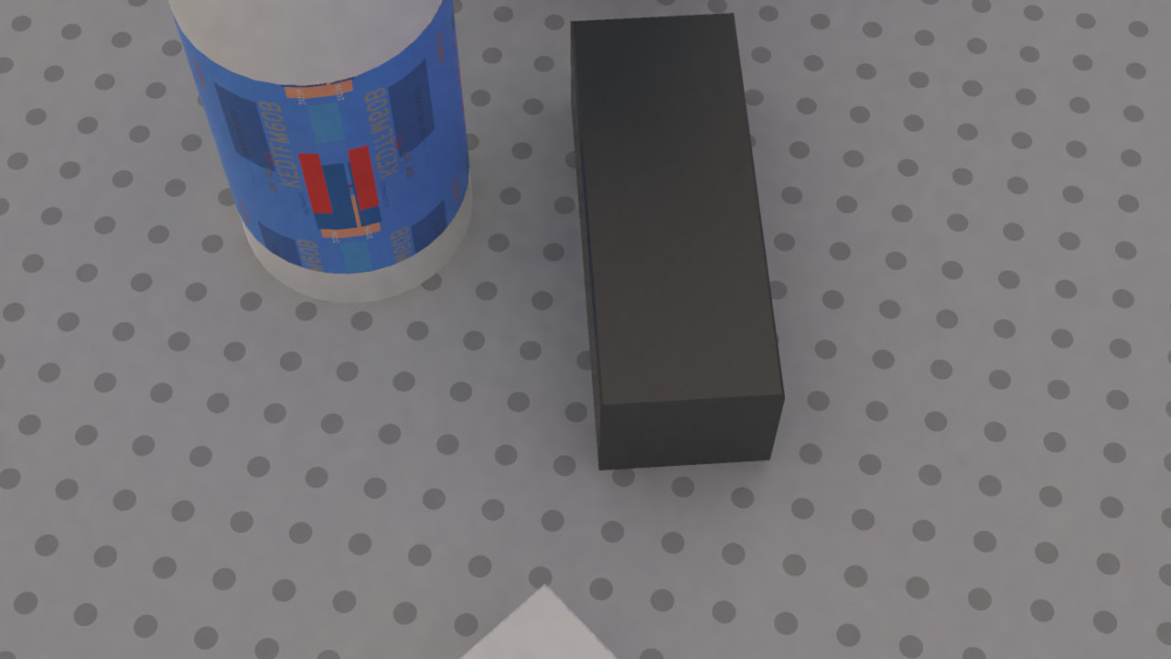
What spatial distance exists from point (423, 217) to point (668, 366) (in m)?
0.072

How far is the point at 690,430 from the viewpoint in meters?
0.393

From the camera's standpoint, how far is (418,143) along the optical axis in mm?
384

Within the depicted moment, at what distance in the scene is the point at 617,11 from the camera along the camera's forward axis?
0.474 meters

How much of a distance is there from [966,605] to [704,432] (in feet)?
0.235

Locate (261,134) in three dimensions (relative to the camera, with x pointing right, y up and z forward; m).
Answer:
(-0.069, 0.042, 0.369)

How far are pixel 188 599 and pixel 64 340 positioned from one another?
0.077 metres

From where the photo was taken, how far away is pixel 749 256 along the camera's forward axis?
39.6 cm

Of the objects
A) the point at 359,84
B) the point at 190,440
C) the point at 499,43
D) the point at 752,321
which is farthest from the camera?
the point at 499,43

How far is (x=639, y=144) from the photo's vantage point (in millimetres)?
411

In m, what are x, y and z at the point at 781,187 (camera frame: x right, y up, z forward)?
(0.051, 0.037, 0.447)

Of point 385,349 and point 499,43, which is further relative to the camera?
point 499,43

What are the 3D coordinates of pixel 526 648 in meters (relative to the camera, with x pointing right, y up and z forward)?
(-0.012, -0.067, 0.361)

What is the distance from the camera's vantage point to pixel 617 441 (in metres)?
0.395

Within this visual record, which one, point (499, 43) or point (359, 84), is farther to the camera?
point (499, 43)

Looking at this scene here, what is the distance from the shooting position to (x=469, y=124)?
45.6 cm

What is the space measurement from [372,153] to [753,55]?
0.134m

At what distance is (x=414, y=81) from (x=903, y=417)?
5.68 inches

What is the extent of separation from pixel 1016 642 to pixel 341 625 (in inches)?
6.02

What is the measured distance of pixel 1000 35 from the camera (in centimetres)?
47.0

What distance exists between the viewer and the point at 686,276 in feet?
1.293

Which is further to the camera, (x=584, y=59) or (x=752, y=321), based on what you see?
(x=584, y=59)

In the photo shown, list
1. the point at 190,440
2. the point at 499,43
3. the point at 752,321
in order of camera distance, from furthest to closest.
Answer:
the point at 499,43, the point at 190,440, the point at 752,321
